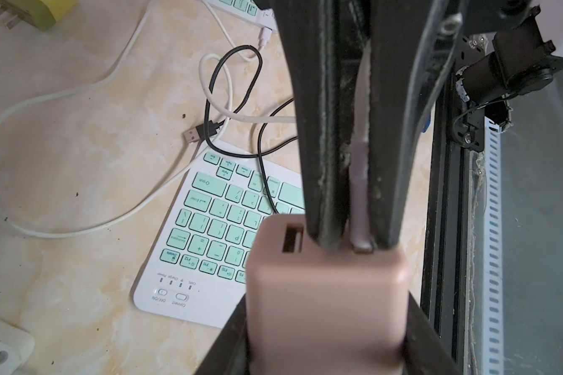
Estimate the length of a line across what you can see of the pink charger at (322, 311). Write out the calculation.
Physical size ≈ 3.9 cm
Opposite edges: (246, 311), (407, 311)
Size in the image = 407 - 246 = 161 px
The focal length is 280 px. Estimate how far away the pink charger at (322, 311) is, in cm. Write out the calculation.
Distance from the camera = focal length · physical size / size in the image = 280 · 3.9 / 161 = 6.8 cm
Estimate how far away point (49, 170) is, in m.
0.232
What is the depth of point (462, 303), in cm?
36.6
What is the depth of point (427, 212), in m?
0.396
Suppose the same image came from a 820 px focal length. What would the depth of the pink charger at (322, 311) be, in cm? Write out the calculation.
Distance from the camera = focal length · physical size / size in the image = 820 · 3.9 / 161 = 19.9 cm
